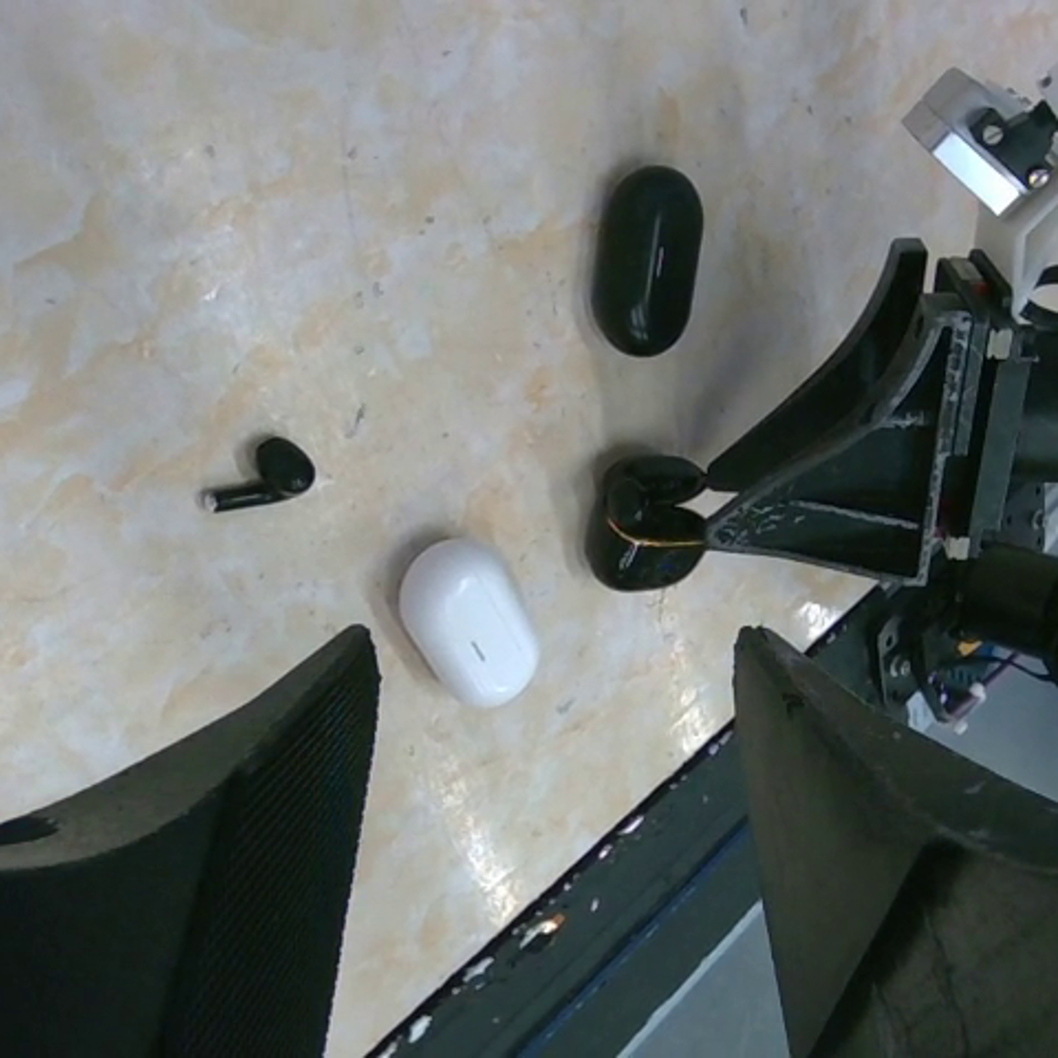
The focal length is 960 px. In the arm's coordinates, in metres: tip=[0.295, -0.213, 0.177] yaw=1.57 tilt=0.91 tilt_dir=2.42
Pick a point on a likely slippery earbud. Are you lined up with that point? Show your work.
Likely slippery earbud: at (285, 468)
Where the gripper would land if lowered straight down: (189, 494)
Gap right in the picture ≈ 0.026 m
Gap up in the picture ≈ 0.005 m
Picture right, in the arm's axes = (cos(yaw), sin(yaw)) = (cos(1.57), sin(1.57)) = (0.001, 1.000)
Picture up, in the arm's axes = (-sin(yaw), cos(yaw)) = (-1.000, 0.001)
Move = gap right * picture right + gap up * picture up = 0.026 * (0.001, 1.000) + 0.005 * (-1.000, 0.001) = (-0.005, 0.026) m
Target = tip + move = (0.295, -0.213) + (-0.005, 0.026) = (0.290, -0.187) m
Distance to move = sqrt((-0.005)^2 + 0.026^2) = 0.026 m
Lined up (within 0.02 m)? 0.026 >= 0.02, so no
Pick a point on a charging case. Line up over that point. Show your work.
Charging case: at (461, 605)
Where the gripper would land if lowered straight down: (189, 494)
Gap right in the picture ≈ 0.078 m
Gap up in the picture ≈ -0.045 m
Picture right, in the arm's axes = (cos(yaw), sin(yaw)) = (cos(1.57), sin(1.57)) = (0.001, 1.000)
Picture up, in the arm's axes = (-sin(yaw), cos(yaw)) = (-1.000, 0.001)
Move = gap right * picture right + gap up * picture up = 0.078 * (0.001, 1.000) + (-0.045) * (-1.000, 0.001) = (0.045, 0.078) m
Target = tip + move = (0.295, -0.213) + (0.045, 0.078) = (0.340, -0.135) m
Distance to move = sqrt(0.045^2 + 0.078^2) = 0.090 m
Lined up before the move (within 0.02 m)? 0.090 >= 0.02, so no
